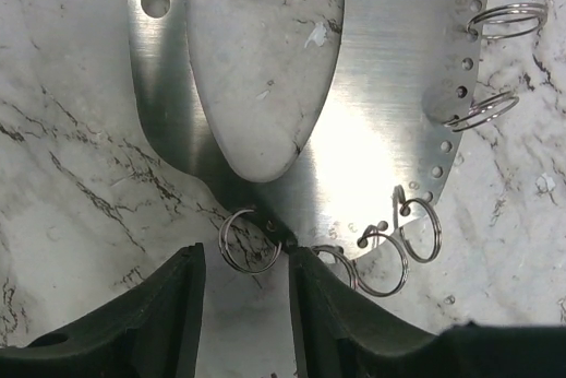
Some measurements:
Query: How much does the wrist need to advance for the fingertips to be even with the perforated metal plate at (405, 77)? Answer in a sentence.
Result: Counting only the direction the gripper points, the perforated metal plate at (405, 77) is ahead of the jaw tips by 4.8 centimeters.
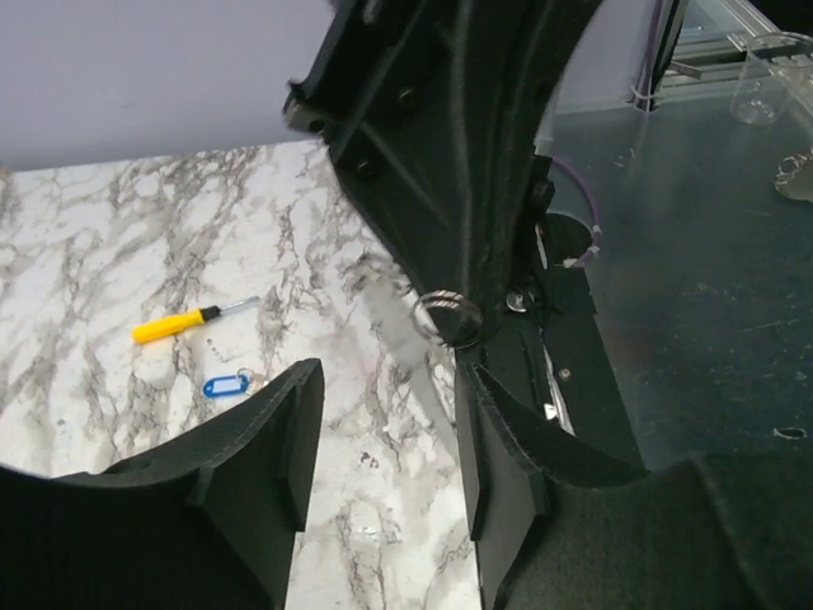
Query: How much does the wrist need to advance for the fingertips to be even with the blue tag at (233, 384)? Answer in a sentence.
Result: Counting only the direction the gripper points, the blue tag at (233, 384) is ahead of the jaw tips by 19.4 centimeters.
